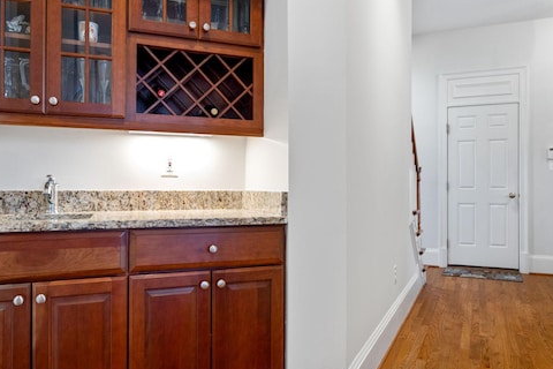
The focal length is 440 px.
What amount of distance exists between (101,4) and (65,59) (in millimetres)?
294

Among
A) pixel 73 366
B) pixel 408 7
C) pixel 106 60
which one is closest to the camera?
pixel 73 366

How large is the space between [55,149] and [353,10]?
63.4 inches

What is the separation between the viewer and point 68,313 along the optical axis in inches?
64.9

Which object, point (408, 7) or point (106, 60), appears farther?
point (408, 7)

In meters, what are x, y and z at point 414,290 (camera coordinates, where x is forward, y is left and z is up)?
(3.95, -1.24, -0.95)

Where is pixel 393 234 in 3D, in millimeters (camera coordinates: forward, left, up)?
(3146, -839, -359)

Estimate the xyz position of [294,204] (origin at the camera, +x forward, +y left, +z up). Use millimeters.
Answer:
(1919, -78, -87)

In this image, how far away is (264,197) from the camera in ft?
7.04

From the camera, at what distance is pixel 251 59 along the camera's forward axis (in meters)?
2.17

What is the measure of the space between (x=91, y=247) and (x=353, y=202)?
3.92 feet

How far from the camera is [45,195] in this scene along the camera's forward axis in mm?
2091

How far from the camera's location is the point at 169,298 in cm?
177

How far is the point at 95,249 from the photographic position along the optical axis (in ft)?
5.50

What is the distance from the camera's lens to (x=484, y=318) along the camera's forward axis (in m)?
3.45

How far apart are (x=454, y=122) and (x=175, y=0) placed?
173 inches

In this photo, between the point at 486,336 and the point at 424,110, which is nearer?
the point at 486,336

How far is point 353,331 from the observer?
2135mm

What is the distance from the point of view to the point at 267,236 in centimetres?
190

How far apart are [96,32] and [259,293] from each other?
1342mm

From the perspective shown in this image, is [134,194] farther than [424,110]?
No

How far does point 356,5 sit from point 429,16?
3.37 meters

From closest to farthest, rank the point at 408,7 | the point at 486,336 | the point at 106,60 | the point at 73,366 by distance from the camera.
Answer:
the point at 73,366 → the point at 106,60 → the point at 486,336 → the point at 408,7
